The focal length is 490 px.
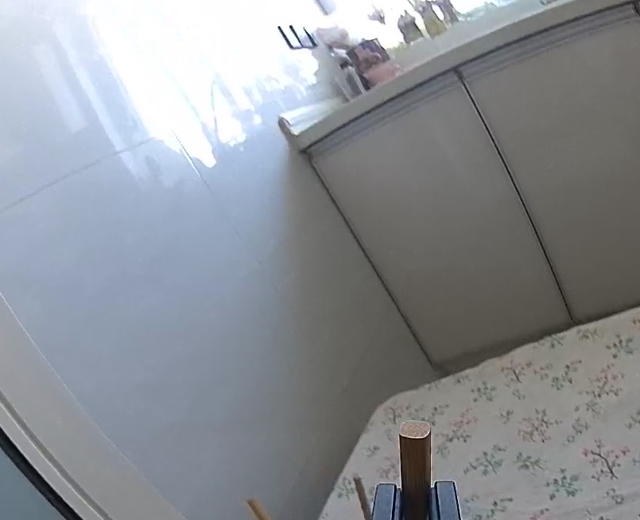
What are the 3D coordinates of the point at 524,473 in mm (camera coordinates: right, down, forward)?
(221, 229, 461)

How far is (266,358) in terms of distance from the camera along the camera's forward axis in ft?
2.692

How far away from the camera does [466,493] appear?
0.487 metres

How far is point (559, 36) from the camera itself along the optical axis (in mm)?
835

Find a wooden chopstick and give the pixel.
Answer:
[416, 473]

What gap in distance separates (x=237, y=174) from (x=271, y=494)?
59.2 centimetres

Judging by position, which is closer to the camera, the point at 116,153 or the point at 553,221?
the point at 116,153

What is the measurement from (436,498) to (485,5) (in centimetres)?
163.2

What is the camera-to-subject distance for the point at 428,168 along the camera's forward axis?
1068 millimetres

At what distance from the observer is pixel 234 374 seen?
752mm

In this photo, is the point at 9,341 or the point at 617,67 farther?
the point at 617,67

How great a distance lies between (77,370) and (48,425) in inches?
7.18

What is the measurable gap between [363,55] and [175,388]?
1.282 meters

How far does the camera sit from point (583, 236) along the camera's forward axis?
97.4 cm

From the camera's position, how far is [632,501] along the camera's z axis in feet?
1.123

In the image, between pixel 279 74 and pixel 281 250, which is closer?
pixel 281 250

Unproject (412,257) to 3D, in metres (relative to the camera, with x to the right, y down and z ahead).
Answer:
(0.222, -0.008, 1.174)

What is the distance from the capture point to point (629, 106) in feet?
2.706
